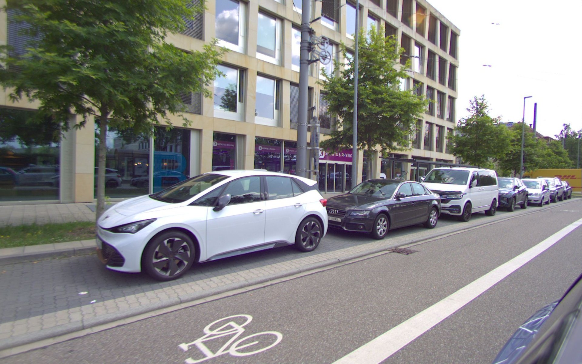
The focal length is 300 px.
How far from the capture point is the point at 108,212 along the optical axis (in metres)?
4.77

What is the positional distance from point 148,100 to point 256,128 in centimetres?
1067

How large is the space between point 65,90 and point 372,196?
7.84 m

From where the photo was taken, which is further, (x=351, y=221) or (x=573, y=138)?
(x=573, y=138)

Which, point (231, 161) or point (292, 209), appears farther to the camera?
point (231, 161)

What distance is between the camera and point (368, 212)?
7.22 m

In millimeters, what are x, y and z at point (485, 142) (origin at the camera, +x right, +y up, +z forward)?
(16167, 2860, 24534)

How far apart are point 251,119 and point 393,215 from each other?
39.0ft

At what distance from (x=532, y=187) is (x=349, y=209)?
1735 cm

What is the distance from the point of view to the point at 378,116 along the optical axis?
14827 mm

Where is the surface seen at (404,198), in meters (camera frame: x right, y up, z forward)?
(3.18, -0.52, 8.14)

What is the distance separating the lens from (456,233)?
864 cm

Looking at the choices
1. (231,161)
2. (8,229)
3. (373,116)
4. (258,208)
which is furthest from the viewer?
(231,161)

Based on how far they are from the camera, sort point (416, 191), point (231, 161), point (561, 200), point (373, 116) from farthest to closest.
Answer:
point (561, 200), point (231, 161), point (373, 116), point (416, 191)

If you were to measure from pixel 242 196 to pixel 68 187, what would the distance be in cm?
1035

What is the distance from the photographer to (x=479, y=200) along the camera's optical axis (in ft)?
37.5

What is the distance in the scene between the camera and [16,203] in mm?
11365

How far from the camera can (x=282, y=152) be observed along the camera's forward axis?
1954cm

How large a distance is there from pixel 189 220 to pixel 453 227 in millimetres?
8326

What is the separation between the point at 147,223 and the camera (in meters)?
4.04

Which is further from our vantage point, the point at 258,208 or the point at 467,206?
the point at 467,206

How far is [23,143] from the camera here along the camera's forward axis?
11431 mm

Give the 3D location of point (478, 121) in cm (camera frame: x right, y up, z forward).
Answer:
(1525, 438, 2397)
